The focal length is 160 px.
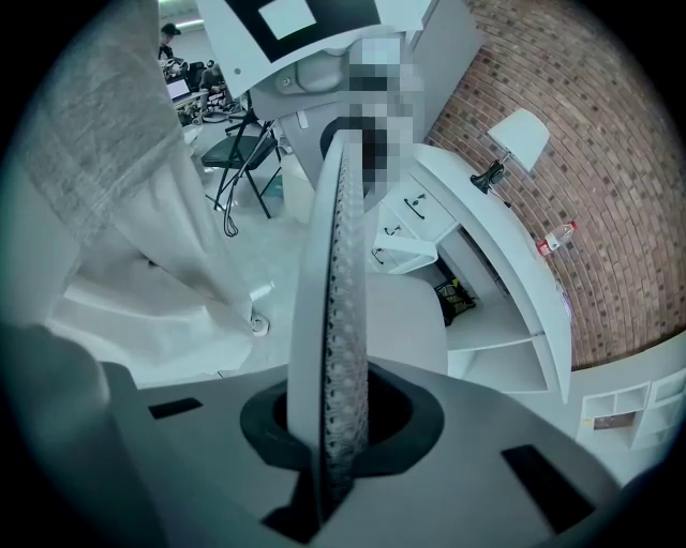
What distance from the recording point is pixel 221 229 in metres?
0.895

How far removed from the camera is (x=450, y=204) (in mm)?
462

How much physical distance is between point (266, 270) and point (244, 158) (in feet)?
2.107

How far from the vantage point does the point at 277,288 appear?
33.55 inches

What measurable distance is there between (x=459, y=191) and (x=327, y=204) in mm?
554

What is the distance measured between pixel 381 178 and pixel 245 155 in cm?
102.0

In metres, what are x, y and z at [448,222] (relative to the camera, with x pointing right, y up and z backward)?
(0.362, 0.188, -0.503)

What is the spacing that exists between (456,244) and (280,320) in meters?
1.103

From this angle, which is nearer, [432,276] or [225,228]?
[225,228]

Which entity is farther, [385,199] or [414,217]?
[385,199]

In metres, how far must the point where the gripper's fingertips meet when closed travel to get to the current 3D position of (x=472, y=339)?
0.902

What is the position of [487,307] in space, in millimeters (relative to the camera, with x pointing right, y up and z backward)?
(881, -205, -815)

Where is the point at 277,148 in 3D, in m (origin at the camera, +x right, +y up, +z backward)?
(-0.497, 0.911, -0.930)

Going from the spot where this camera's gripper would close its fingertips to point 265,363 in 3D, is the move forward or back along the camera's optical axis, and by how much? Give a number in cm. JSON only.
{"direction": "forward", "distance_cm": 58.2}

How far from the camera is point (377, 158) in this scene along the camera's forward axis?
10.3 cm

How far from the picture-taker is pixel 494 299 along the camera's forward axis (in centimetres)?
77.2

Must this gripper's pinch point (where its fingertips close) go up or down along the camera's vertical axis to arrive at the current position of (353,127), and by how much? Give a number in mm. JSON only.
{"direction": "up", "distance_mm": 154}

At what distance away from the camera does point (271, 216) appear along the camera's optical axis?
103.0 centimetres

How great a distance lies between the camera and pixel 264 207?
94.2 cm

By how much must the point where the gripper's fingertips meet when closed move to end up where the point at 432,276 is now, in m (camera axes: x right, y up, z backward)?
(0.692, 0.040, -1.094)

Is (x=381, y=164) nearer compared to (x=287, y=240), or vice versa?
(x=381, y=164)

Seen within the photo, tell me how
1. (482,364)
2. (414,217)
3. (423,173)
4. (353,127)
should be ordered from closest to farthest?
(353,127)
(423,173)
(414,217)
(482,364)

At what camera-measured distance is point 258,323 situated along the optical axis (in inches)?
28.69

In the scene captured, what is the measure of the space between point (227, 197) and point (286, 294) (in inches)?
36.34

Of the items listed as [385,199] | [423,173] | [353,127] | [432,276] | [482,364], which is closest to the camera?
[353,127]

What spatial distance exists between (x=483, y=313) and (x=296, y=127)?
117.2 cm

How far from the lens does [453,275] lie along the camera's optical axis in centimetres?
117.8
